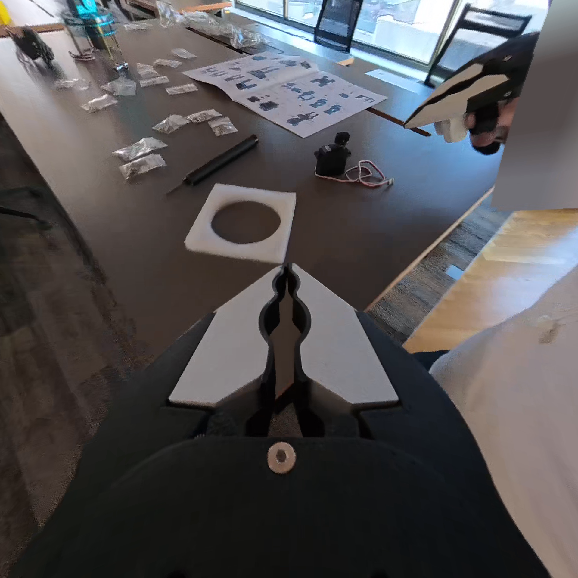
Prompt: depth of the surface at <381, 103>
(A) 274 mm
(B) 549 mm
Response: B

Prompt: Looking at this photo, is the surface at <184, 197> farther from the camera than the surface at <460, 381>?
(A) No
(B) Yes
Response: B

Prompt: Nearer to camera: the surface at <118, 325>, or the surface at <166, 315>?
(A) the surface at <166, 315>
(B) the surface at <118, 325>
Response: A

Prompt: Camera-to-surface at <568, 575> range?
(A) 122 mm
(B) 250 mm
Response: A

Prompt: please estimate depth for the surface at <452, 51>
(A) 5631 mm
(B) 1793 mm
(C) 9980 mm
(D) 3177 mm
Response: B

